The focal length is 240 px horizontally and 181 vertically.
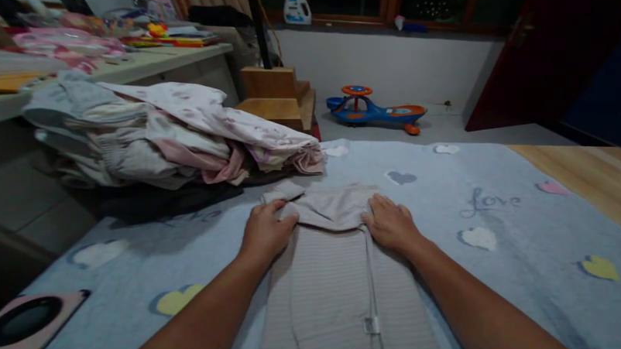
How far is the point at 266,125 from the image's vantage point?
524mm

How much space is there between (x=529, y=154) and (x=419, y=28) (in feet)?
6.26

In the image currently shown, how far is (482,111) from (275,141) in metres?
1.88

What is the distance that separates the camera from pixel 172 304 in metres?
0.37

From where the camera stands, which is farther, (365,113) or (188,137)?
(365,113)

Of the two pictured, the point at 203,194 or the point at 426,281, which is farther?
the point at 203,194

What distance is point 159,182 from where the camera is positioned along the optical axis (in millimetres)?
440

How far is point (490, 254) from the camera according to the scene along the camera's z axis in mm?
355

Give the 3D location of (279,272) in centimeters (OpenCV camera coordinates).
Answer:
(-4.0, 18.7, 37.5)

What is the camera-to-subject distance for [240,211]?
0.52m

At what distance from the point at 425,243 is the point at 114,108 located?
53.9 cm

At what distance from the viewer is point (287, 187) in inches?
20.46

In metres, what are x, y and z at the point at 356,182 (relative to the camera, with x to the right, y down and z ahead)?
(0.110, 0.025, 0.557)

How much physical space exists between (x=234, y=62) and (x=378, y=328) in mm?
1473

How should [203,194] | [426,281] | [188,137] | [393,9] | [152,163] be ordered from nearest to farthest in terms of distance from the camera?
[426,281] < [152,163] < [188,137] < [203,194] < [393,9]

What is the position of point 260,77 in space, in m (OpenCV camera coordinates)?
(-0.177, -0.481, 0.930)

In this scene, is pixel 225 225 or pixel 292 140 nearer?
pixel 225 225

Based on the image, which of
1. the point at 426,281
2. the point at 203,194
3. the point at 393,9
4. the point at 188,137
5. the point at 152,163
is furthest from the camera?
the point at 393,9

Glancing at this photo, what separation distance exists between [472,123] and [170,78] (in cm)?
199.4

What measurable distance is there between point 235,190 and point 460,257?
18.32 inches

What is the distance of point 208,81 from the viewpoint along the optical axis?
3.515ft

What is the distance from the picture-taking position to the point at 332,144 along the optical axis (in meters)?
0.73

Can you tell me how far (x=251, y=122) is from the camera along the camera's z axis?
516mm
